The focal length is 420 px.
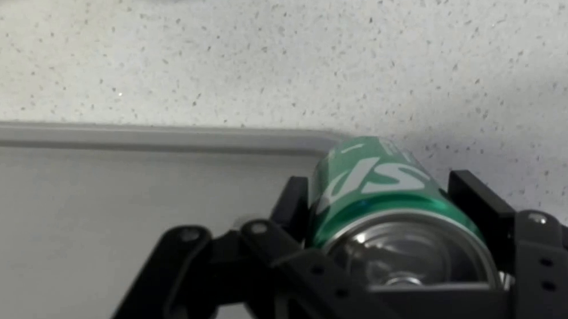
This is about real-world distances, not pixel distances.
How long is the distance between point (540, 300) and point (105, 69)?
25.6 cm

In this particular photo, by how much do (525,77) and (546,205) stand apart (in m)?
0.087

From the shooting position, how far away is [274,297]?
0.370ft

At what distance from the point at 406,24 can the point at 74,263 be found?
278 mm

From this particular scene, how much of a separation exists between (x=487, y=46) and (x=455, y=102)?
36 millimetres

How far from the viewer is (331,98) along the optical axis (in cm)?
25.4

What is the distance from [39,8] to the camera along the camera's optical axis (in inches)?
9.99

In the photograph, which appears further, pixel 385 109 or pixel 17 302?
pixel 17 302

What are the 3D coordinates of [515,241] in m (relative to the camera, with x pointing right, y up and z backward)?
(0.060, -0.021, -0.106)

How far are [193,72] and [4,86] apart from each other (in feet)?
0.402

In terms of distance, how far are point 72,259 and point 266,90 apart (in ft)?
0.617

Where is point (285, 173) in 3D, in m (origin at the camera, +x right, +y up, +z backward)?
(0.001, -0.009, -0.272)

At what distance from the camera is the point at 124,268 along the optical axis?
1.004ft

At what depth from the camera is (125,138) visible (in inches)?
10.49

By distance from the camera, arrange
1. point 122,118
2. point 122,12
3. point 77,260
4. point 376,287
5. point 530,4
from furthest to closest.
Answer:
point 77,260
point 122,118
point 122,12
point 530,4
point 376,287

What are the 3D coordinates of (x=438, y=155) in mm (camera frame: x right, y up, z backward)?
(98, 2, -261)

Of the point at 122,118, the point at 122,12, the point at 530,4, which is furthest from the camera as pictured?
the point at 122,118

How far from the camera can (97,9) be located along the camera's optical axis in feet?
0.821

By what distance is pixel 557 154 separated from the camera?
0.254 metres

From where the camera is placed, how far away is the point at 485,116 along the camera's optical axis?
0.250 m

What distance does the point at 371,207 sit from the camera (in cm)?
12.1

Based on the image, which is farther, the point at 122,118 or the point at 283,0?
the point at 122,118
